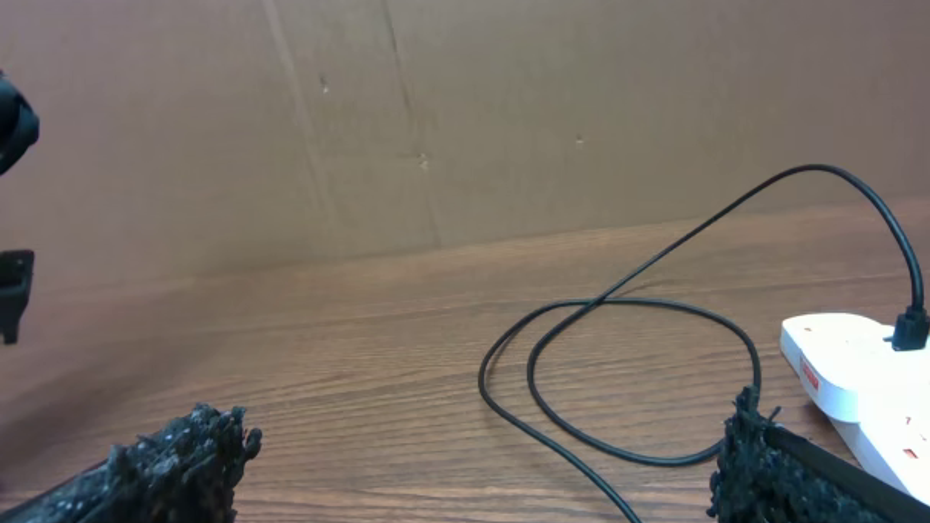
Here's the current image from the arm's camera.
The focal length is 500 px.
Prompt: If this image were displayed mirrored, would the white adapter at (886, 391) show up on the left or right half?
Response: left

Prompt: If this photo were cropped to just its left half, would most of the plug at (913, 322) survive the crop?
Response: no

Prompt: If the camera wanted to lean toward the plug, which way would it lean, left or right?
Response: right

